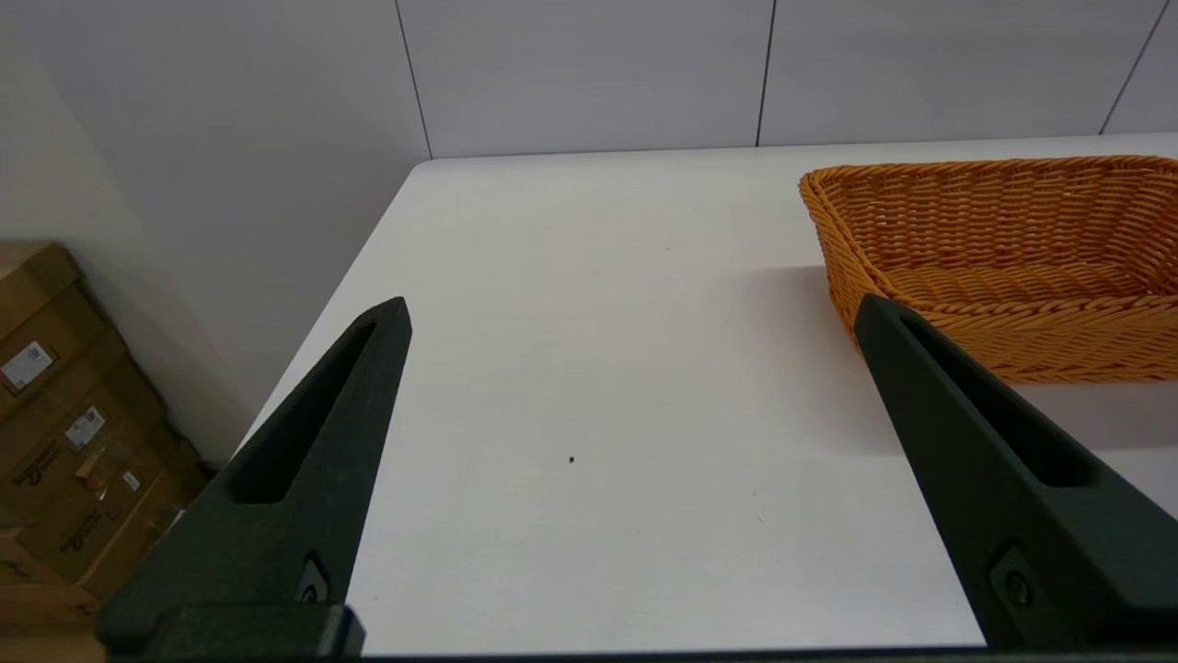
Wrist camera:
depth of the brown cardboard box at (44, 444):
84 centimeters
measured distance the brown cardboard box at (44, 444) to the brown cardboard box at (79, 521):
14 centimeters
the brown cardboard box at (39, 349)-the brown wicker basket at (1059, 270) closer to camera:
The brown wicker basket
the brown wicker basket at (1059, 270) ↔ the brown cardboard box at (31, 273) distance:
120 centimeters
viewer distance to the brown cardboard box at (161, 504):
106 centimeters
